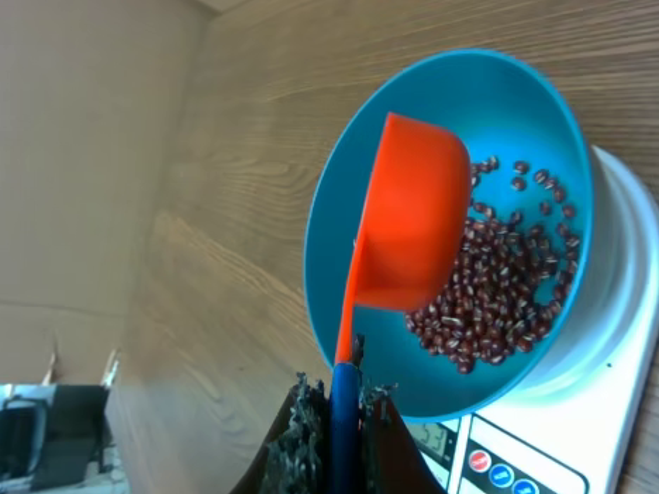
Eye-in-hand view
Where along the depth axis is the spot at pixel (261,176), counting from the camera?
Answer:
Around 0.576 m
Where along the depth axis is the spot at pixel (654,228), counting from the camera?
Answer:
Around 0.197 m
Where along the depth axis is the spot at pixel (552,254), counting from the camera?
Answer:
Around 0.213 m
